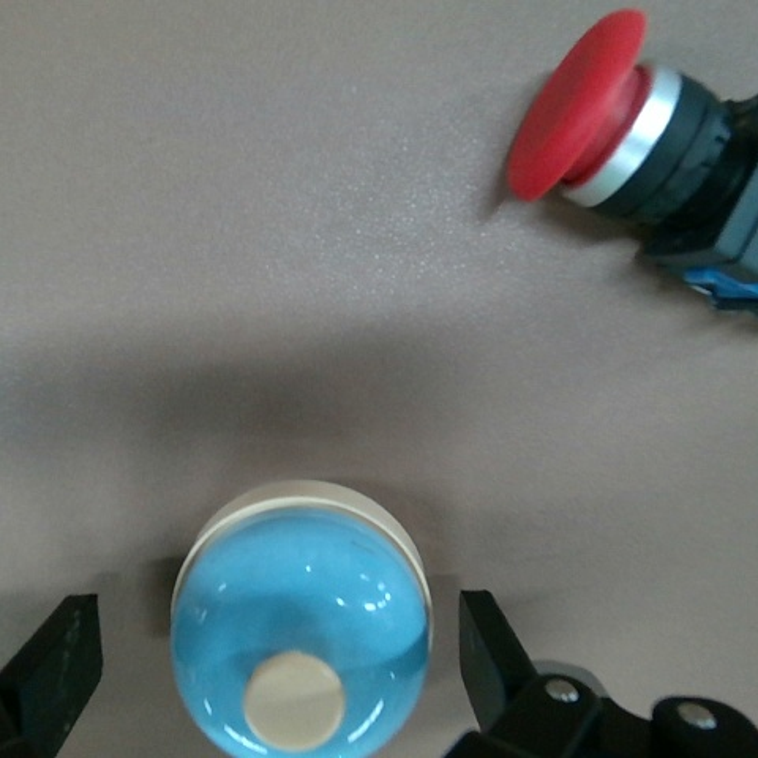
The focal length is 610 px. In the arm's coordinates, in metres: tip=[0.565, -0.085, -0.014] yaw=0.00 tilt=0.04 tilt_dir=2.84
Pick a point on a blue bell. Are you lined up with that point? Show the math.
Blue bell: at (299, 634)
Where the gripper would land: (279, 603)
Offset right in the picture ≈ 0.007 m
Offset up in the picture ≈ 0.014 m (measured parallel to the ground, though from here the point appears below the landing spot)
Picture right, in the arm's axes = (cos(yaw), sin(yaw)) = (cos(0.00), sin(0.00)) = (1.000, 0.000)
Picture up, in the arm's axes = (-sin(yaw), cos(yaw)) = (0.000, 1.000)
Move = offset right * picture right + offset up * picture up = 0.007 * (1.000, 0.000) + 0.014 * (0.000, 1.000) = (0.007, 0.014) m
Goal = tip + move = (0.565, -0.085) + (0.007, 0.014) = (0.572, -0.071) m
Distance to move = sqrt(0.007^2 + 0.014^2) = 0.016 m
Lined up (within 0.02 m)? 0.016 < 0.02, so yes
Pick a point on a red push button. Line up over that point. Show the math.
Red push button: at (599, 105)
Where the gripper would land: (279, 603)
Offset right in the picture ≈ 0.062 m
Offset up in the picture ≈ 0.113 m
Picture right, in the arm's axes = (cos(yaw), sin(yaw)) = (cos(0.00), sin(0.00)) = (1.000, 0.000)
Picture up, in the arm's axes = (-sin(yaw), cos(yaw)) = (0.000, 1.000)
Move = offset right * picture right + offset up * picture up = 0.062 * (1.000, 0.000) + 0.113 * (0.000, 1.000) = (0.062, 0.113) m
Goal = tip + move = (0.565, -0.085) + (0.062, 0.113) = (0.627, 0.028) m
Distance to move = sqrt(0.062^2 + 0.113^2) = 0.129 m
Lined up already (within 0.02 m)? 0.129 >= 0.02, so no
